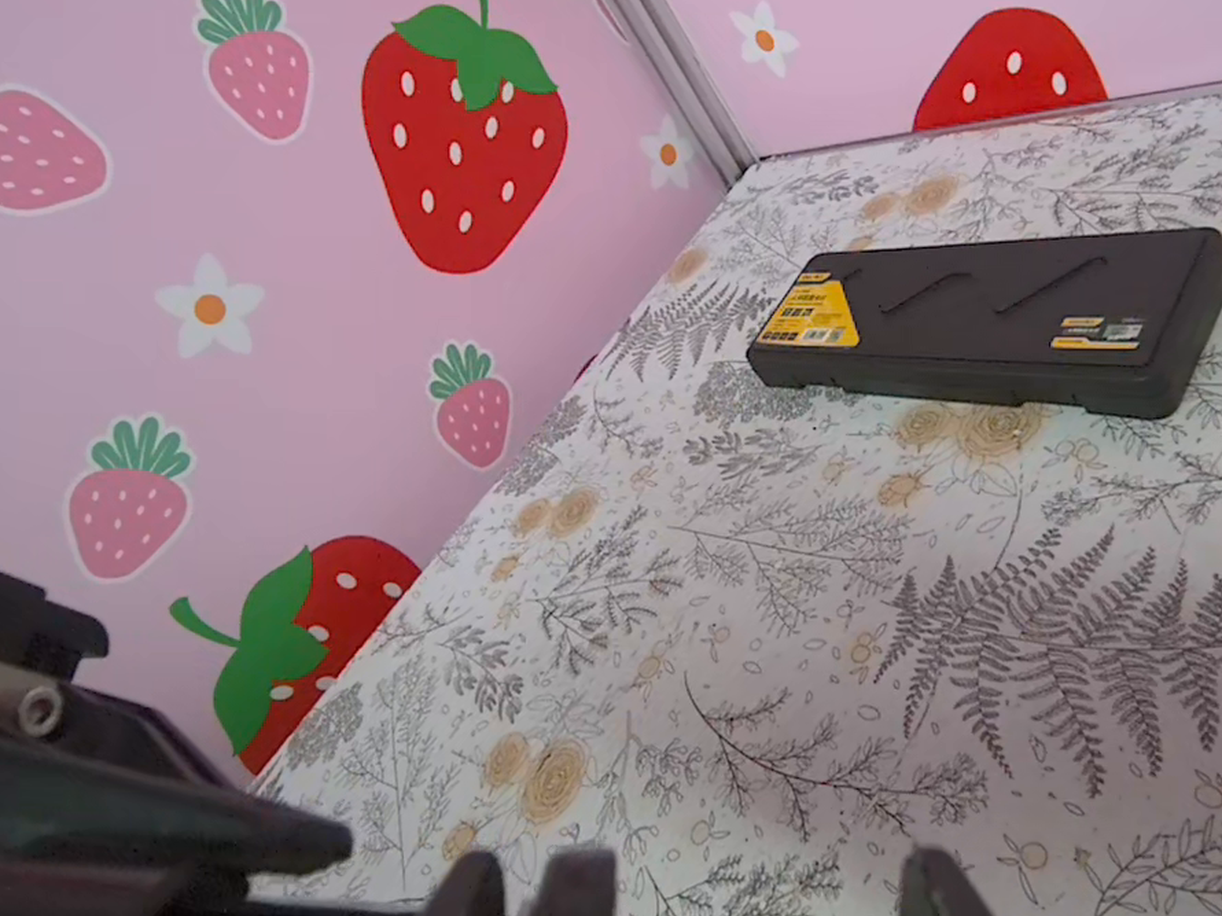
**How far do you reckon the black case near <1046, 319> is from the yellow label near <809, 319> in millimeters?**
~149 mm

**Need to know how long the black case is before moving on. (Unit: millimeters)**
around 242 mm

